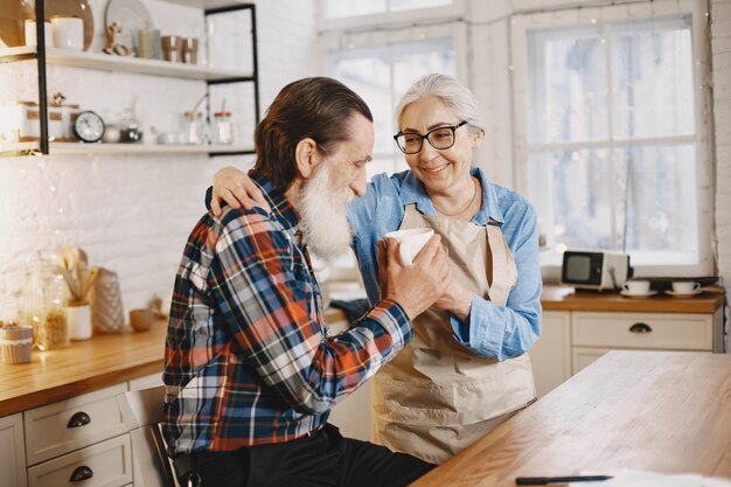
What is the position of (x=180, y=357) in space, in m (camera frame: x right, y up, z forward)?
(-0.37, -0.23, 1.76)

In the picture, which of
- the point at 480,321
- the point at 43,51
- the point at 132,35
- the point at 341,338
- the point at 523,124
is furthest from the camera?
the point at 523,124

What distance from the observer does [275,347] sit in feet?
5.51

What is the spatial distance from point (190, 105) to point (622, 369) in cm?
257

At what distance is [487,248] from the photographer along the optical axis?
2434 millimetres

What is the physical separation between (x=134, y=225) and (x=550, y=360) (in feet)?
6.61

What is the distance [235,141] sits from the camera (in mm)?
4551

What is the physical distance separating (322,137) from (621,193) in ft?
9.89

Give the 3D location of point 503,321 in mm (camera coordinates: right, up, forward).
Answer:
(357, -202, 2262)

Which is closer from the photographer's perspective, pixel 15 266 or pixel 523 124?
pixel 15 266

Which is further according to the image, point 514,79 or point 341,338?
point 514,79

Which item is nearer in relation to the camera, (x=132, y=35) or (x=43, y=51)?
(x=43, y=51)

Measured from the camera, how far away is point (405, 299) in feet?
6.24

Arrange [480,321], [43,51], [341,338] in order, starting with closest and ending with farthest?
[341,338]
[480,321]
[43,51]

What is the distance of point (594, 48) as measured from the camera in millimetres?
4586

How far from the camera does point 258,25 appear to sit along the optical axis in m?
4.72

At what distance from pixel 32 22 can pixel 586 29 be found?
2.78 metres

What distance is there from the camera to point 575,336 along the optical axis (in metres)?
4.09

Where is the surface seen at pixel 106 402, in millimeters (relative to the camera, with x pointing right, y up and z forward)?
(-823, -505, 2787)

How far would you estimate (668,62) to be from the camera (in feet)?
14.6

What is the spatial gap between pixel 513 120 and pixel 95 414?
2.90 m

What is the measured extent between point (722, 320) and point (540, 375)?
2.99 feet

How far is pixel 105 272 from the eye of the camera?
140 inches
